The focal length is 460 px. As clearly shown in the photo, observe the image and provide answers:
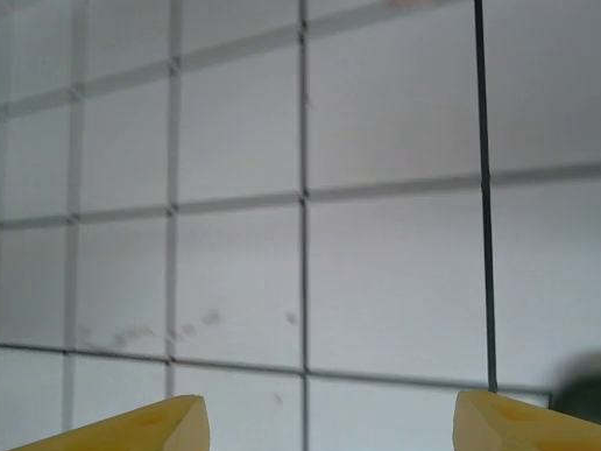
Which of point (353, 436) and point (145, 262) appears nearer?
point (353, 436)

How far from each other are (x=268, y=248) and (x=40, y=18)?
304 millimetres

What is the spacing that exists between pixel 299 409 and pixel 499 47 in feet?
0.71

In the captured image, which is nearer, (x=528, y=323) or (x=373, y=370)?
(x=528, y=323)

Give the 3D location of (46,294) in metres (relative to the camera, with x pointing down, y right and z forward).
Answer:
(0.054, -0.199, 0.365)

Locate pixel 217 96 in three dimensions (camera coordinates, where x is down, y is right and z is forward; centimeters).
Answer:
(-8.4, -5.4, 30.6)

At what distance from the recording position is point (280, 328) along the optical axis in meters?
0.27

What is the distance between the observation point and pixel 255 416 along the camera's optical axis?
0.27 m

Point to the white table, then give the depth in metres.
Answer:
[239,266], 0.283 metres

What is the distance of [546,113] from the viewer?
0.21 meters

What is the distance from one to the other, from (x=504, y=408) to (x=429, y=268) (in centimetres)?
15.6

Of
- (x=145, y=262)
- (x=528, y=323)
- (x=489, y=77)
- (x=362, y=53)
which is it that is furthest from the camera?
(x=145, y=262)

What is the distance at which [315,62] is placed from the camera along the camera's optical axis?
0.27 metres

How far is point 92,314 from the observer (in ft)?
1.11

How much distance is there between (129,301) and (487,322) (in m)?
0.23

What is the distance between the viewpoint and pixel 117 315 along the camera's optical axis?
327 mm

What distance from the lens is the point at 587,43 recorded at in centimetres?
20.8

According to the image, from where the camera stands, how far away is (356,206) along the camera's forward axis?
0.826ft
